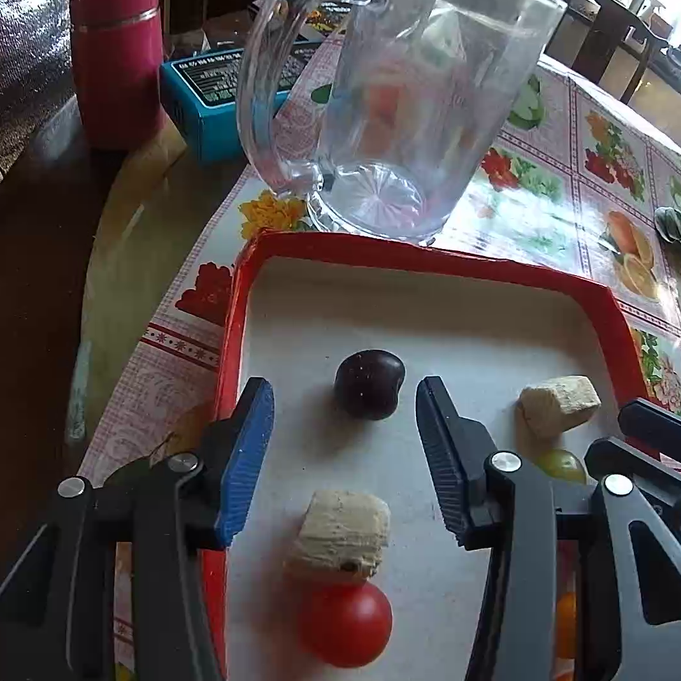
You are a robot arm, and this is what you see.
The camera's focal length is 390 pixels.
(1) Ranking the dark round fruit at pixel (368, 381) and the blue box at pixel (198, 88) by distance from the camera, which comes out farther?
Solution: blue box
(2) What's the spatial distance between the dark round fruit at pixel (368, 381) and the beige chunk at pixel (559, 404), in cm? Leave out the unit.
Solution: 8.7
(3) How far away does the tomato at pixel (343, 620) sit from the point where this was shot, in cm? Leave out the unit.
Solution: 8.8
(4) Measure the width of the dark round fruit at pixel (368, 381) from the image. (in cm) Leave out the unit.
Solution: 2.4
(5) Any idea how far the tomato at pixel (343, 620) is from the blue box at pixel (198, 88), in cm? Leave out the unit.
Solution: 26.7
